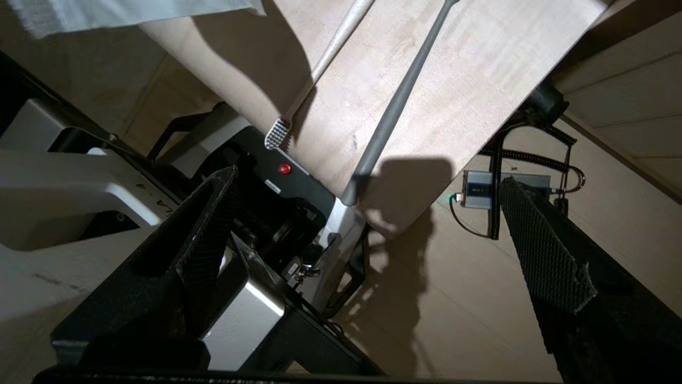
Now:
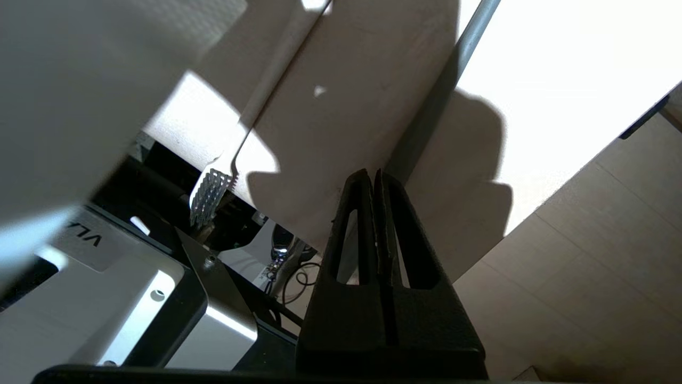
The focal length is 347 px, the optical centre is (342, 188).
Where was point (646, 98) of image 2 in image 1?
[527, 81]
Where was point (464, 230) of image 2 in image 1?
[431, 164]
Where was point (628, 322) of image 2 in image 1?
out of view
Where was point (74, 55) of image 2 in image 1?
[222, 57]
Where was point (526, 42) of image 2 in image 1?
[455, 52]
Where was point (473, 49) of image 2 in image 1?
[427, 55]
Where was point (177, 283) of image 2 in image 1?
[227, 257]
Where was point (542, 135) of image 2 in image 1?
[471, 102]
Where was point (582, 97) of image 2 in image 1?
[491, 80]
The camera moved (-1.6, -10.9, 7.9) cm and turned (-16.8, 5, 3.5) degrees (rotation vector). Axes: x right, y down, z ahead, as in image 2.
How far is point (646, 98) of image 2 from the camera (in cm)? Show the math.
Match in image 1: (527, 81)
Lens distortion: small
With the camera's turn undone = (527, 81) rotated by (16.8, -5, -3.5) degrees = (503, -49)
Parallax in y = -49 − 98 = -147 px
Pixels from centre = -49 − 188 = -237 px
Depth = (focal length × move down − pixels from centre × move ahead) / parallax = (347 × (-10.9) − (-237) × 7.9) / (-147) = (-3782.3 − (-1872.3)) / (-147) = -1910 / (-147) = 13.0 cm
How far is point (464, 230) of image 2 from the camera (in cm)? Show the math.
Match in image 1: (431, 164)
Lens distortion: small
With the camera's turn undone = (431, 164) rotated by (16.8, -5, -3.5) degrees = (399, 53)
Parallax in y = 53 − 230 = -177 px
Pixels from centre = 53 − 188 = -135 px
Depth = (focal length × move down − pixels from centre × move ahead) / parallax = (347 × (-10.9) − (-135) × 7.9) / (-177) = (-3782.3 − (-1066.5)) / (-177) = -2715.8 / (-177) = 15.3 cm
